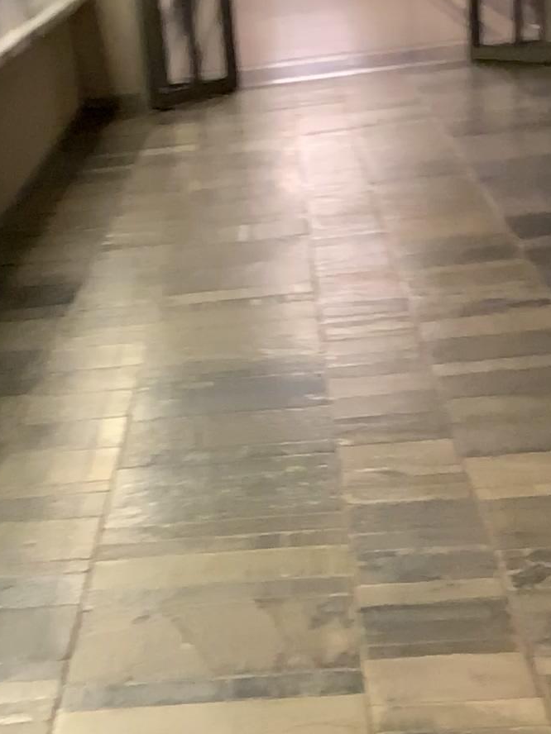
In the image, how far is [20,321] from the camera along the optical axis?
4753mm

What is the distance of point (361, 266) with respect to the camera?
4.98 metres

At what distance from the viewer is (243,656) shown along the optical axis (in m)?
2.54

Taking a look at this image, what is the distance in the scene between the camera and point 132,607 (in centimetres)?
275

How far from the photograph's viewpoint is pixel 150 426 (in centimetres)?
371

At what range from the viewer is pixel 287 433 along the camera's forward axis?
3588mm

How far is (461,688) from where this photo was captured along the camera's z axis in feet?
7.85

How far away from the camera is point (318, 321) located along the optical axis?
4443mm

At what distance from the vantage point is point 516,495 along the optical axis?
10.2 feet
